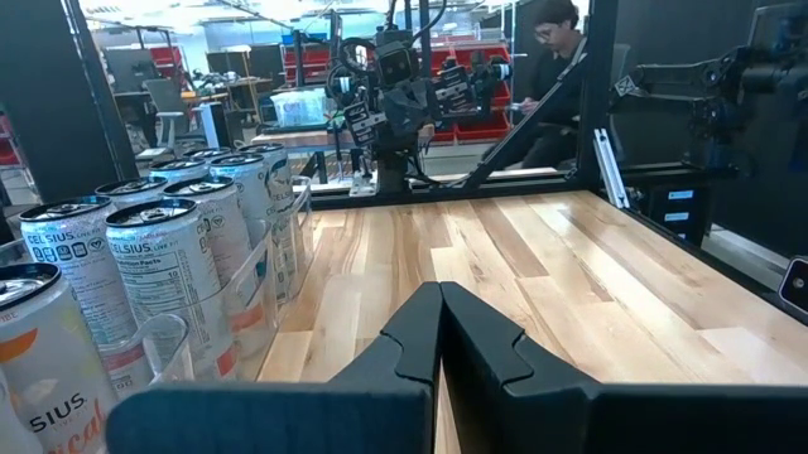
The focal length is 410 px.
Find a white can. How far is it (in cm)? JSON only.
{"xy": [243, 168], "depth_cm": 40.5}
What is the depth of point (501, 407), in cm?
6.0
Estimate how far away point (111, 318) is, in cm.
27.7
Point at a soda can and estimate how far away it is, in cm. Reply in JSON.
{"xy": [155, 228], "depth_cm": 25.1}
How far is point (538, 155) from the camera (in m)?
0.826
